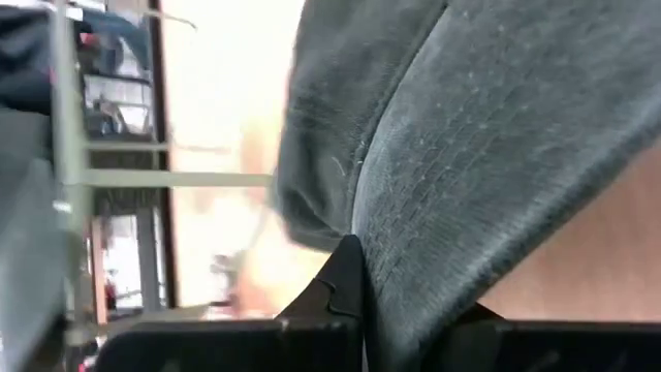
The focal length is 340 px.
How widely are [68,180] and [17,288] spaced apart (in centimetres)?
8.7

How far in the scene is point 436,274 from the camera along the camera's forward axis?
0.073 meters

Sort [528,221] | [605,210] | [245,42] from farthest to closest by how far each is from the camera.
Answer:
[245,42] → [605,210] → [528,221]

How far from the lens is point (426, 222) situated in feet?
0.259

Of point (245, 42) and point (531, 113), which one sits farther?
point (245, 42)

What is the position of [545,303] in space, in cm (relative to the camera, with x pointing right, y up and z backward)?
(8.7, -4.7, -13.6)

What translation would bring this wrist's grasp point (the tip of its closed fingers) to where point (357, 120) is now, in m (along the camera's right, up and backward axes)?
(0.000, 0.048, -0.031)

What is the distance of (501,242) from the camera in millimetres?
65

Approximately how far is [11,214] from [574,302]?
13.04 inches

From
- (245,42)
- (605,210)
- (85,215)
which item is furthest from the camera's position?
(245,42)

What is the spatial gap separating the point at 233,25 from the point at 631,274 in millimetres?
387

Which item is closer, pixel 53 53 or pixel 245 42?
pixel 53 53

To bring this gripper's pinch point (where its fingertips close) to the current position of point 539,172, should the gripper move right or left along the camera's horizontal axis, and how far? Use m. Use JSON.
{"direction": "right", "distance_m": 0.030}

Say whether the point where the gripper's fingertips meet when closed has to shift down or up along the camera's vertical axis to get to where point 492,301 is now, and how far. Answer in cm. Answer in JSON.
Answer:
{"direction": "down", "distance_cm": 3.3}

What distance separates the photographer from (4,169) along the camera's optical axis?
229 mm

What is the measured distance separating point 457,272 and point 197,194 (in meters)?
0.487

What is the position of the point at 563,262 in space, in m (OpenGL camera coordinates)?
(0.091, -0.029, -0.130)

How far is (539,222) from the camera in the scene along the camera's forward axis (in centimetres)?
6.2

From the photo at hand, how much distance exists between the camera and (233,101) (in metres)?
0.372

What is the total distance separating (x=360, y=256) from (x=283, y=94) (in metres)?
0.227

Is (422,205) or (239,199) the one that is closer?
(422,205)

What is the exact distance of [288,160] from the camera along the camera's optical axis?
162mm

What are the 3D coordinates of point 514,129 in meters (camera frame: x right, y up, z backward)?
(0.039, 0.013, -0.071)

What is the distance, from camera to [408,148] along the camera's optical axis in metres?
0.091

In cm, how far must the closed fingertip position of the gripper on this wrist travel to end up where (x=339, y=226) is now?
4.3

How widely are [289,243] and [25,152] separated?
0.203 m

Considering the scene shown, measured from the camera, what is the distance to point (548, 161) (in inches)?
2.54
